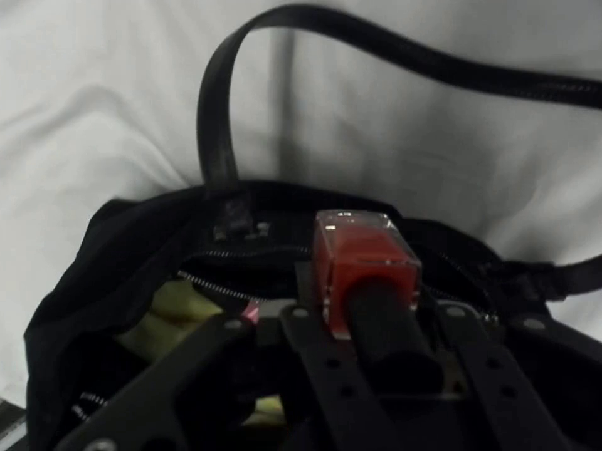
The range from the camera to point (444, 44) is 10.0 in.
For point (504, 183) versus point (44, 361), closer to the camera is point (44, 361).
The distance from the camera to point (574, 275) is 7.6 in.
Measured from the camera, point (579, 342) is 4.6 in away.
Straight-line distance, point (444, 44) to point (504, 183): 3.6 in.
In this image, the depth of point (365, 270) is roughly 5.1 in.
Point (409, 433) lies at roughly 3.4 in from the camera.
